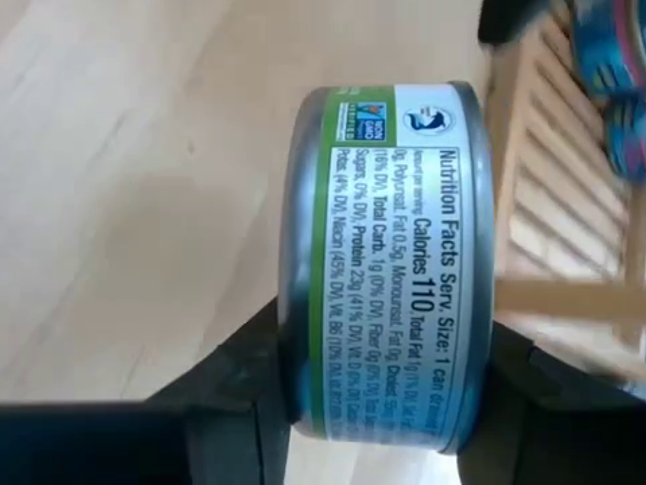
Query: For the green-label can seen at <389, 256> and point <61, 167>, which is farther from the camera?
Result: point <61, 167>
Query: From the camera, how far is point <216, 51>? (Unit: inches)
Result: 6.4
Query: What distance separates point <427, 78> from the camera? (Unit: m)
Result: 0.242
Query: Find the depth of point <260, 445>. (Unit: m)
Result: 0.065
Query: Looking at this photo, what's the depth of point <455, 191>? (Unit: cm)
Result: 7.9
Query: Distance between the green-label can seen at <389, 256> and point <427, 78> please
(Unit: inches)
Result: 7.7
